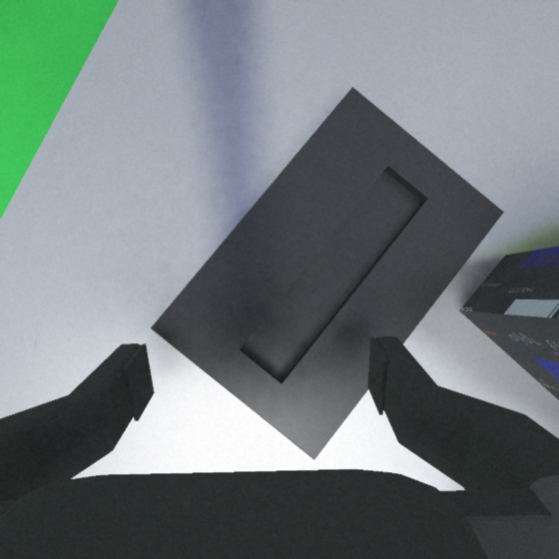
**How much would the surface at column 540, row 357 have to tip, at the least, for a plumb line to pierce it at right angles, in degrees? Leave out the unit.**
90

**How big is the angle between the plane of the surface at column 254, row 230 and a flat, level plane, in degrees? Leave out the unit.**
0

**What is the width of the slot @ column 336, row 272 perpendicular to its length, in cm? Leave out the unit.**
2.5

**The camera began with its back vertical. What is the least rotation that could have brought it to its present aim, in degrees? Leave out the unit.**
86

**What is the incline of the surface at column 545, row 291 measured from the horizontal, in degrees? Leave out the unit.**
90

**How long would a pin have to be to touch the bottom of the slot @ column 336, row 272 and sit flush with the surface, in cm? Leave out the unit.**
0.6

